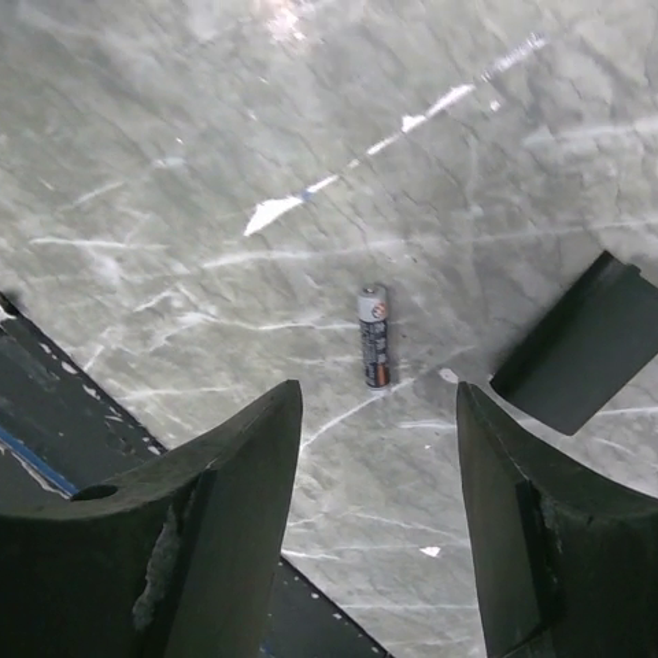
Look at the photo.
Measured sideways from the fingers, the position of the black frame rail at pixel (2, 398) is 17.0 centimeters left.
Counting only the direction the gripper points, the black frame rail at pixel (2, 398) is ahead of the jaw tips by 4.5 centimeters.
